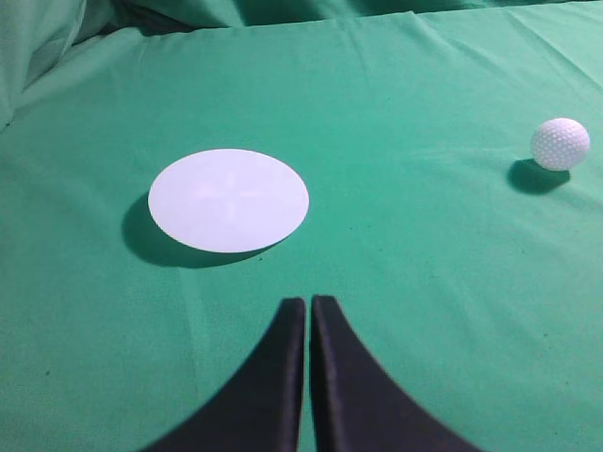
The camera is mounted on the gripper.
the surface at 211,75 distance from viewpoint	42.8 centimetres
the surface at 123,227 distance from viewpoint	27.5 centimetres
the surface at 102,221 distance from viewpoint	27.9 centimetres
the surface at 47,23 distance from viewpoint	39.6 centimetres
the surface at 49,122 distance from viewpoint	36.9 centimetres
